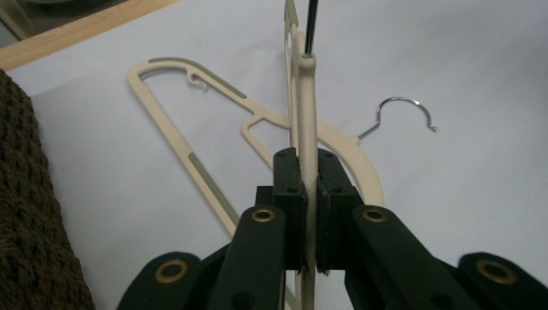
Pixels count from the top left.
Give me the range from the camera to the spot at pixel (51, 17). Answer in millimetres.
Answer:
~1467 mm
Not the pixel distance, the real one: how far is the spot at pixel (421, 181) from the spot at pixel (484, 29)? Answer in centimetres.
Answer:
~23.3 cm
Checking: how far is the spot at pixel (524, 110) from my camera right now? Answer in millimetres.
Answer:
~256 mm
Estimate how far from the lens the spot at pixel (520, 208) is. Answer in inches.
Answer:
~8.1 in
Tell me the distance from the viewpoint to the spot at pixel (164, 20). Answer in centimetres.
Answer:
~35.9 cm
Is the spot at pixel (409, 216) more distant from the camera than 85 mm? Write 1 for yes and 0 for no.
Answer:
1
